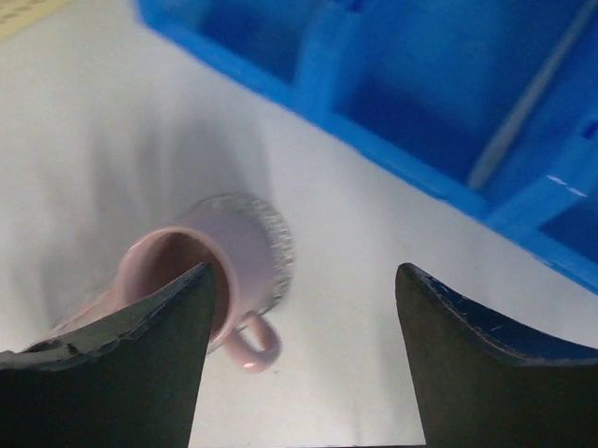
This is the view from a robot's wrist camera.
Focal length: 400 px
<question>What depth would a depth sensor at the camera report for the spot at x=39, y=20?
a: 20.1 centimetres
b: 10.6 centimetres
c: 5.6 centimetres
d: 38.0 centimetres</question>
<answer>d</answer>
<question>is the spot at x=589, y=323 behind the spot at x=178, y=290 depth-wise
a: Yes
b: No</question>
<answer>a</answer>
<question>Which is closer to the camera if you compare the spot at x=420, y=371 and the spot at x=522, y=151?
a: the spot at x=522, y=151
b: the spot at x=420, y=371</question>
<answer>b</answer>
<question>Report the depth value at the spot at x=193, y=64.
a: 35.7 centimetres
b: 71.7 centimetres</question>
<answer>a</answer>
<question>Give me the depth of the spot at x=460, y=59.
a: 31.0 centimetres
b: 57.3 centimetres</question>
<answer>a</answer>
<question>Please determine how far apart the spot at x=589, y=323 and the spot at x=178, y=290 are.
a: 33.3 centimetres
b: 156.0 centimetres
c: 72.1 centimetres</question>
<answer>a</answer>
